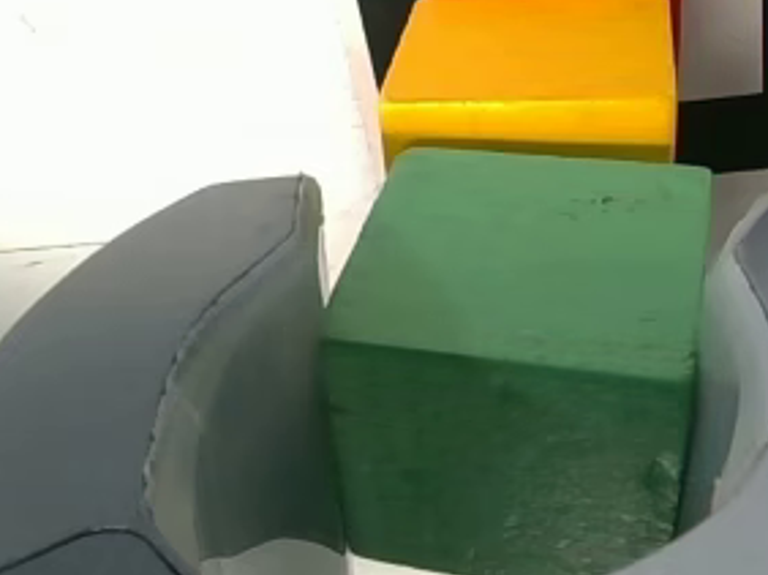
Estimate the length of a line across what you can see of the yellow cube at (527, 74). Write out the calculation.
Real span ≈ 3.9 cm
Edge pixels: (387, 75), (673, 73)
Span in pixels = √((673 - 387)² + (75 - 73)²) = 286 px
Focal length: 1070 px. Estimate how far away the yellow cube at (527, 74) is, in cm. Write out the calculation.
Depth = focal length · real span / span in pixels = 1070 · 3.9 / 286 = 14.6 cm
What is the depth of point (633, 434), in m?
0.106
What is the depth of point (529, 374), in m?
0.107
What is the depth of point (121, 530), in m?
0.075
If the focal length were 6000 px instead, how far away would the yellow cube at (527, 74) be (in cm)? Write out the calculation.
Depth = focal length · real span / span in pixels = 6000 · 3.9 / 286 = 81.8 cm
